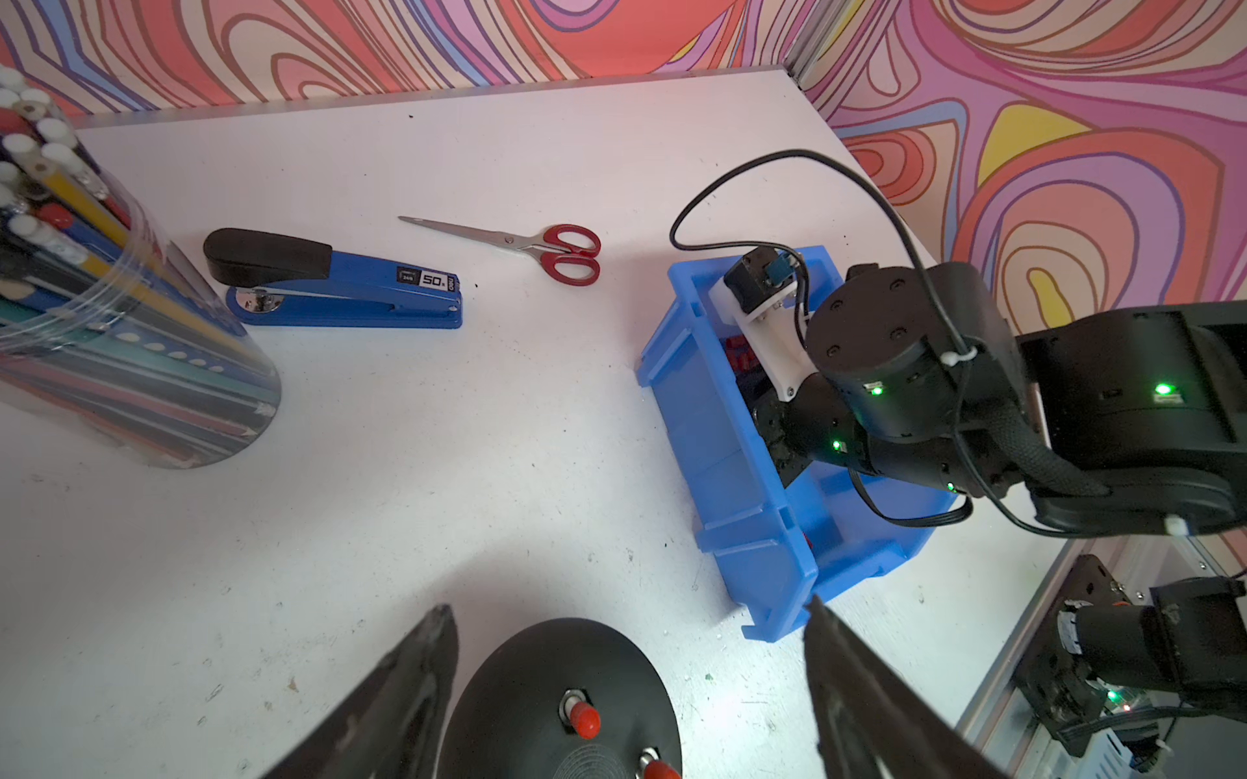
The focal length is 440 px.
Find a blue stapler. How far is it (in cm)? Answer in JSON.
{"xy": [296, 282], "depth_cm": 28.9}
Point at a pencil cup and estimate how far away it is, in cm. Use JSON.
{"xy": [132, 358], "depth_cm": 18.8}
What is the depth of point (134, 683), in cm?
22.5
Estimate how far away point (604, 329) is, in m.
0.404
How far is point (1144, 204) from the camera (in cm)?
50.1
